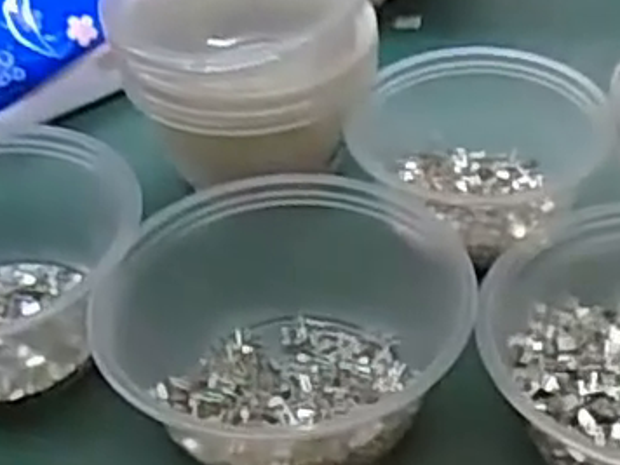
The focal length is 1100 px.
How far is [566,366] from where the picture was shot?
1.275 ft

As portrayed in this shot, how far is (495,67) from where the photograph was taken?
49.7 centimetres

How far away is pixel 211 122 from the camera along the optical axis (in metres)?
0.493

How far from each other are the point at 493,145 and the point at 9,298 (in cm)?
23.3

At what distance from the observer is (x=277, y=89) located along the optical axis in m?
0.493

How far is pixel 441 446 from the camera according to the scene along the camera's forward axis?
436 mm

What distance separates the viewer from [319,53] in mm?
496

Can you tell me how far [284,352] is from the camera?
45.5 centimetres

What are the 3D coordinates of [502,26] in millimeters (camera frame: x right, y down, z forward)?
(123, -131, 707)

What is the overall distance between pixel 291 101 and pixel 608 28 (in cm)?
30.6

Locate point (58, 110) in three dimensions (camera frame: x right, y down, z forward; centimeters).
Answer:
(-12.8, -6.2, 57.9)

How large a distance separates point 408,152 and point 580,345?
160 mm

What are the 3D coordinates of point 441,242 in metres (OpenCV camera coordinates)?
(0.048, 0.004, 0.404)

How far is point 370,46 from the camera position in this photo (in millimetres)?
504

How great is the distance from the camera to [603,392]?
37.6 cm
